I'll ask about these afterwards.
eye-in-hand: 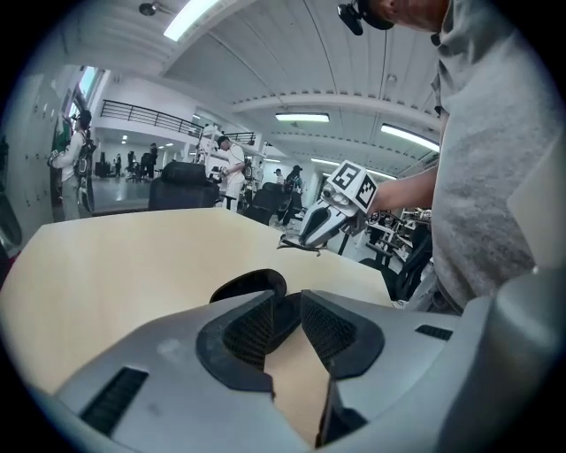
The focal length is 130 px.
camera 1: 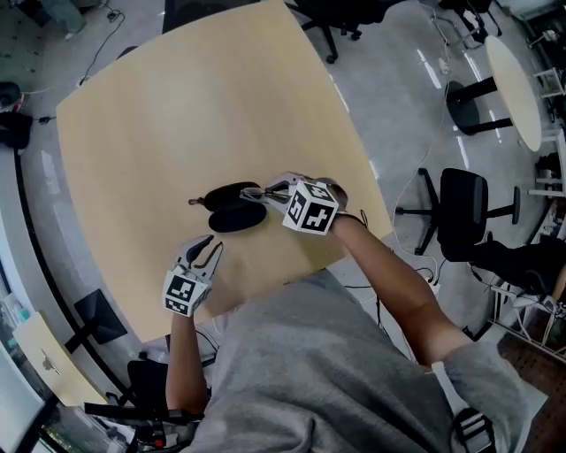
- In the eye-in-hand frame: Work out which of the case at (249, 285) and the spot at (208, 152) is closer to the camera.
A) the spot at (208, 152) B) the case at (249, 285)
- B
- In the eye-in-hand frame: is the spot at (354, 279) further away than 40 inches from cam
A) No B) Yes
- A
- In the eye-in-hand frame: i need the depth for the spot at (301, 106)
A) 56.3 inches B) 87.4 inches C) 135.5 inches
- B
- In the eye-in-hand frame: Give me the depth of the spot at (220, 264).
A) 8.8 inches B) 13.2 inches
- B
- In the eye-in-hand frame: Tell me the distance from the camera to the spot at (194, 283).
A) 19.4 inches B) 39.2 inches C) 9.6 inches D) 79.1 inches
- C
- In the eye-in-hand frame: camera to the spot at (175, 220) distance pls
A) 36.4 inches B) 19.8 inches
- B
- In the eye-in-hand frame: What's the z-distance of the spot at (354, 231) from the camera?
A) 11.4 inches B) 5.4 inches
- A
